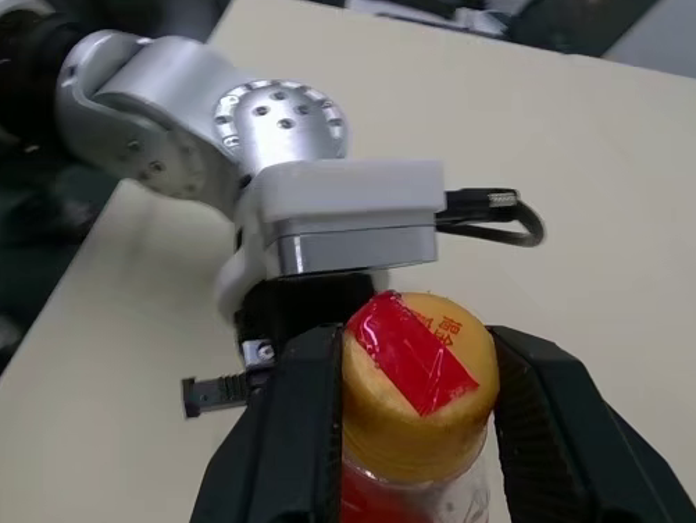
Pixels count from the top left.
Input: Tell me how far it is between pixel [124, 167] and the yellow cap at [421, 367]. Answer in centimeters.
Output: Around 19.8 cm.
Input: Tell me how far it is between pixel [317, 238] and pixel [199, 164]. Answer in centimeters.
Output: Around 10.9 cm.
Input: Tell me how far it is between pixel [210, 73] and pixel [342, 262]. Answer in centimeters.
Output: Around 13.1 cm.
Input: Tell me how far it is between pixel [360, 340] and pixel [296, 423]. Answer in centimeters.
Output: Around 2.7 cm.
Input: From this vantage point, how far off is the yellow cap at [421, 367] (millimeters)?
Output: Around 88 mm.
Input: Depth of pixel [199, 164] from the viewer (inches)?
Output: Around 8.8 in.
